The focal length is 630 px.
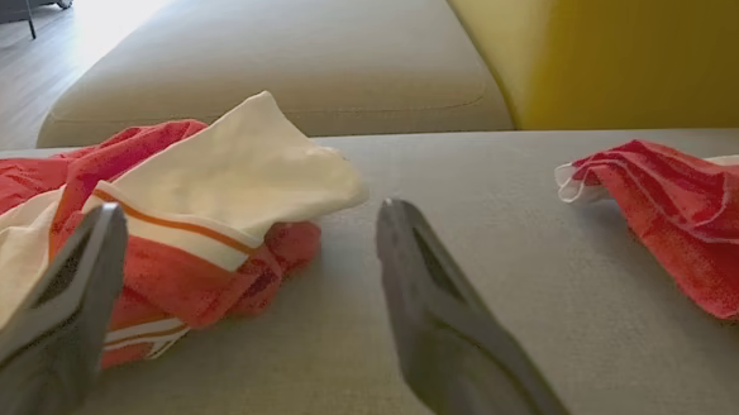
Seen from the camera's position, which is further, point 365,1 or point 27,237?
point 365,1

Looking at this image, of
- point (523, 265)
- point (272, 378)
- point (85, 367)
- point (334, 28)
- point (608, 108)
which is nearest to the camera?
point (85, 367)

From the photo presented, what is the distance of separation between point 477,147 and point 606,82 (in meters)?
0.233

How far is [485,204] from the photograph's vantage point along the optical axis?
403mm

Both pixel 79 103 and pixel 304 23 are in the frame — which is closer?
pixel 79 103

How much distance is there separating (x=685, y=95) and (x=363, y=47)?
0.361 meters

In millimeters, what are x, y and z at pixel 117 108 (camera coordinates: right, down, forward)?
(-302, -116, 720)

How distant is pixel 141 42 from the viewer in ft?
2.932

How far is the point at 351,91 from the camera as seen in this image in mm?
732

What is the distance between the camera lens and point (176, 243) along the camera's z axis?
0.806ft

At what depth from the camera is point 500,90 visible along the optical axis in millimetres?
754

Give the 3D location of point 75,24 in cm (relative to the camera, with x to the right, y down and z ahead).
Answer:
(-124.4, -77.0, 246.7)

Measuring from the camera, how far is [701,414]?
0.913ft

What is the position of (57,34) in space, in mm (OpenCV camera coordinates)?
(-1270, -698, 2364)

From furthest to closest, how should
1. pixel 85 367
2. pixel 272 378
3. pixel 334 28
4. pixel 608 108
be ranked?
pixel 334 28 → pixel 608 108 → pixel 272 378 → pixel 85 367

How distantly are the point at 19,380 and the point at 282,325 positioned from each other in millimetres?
238

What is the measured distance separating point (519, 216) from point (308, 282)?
0.441 ft

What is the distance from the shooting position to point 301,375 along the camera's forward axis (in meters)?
0.286

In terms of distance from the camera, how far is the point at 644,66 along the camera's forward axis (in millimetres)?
627

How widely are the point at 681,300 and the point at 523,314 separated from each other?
74 mm

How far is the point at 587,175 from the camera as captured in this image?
1.228 ft

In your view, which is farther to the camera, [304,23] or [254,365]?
[304,23]

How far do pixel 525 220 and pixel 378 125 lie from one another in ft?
1.171
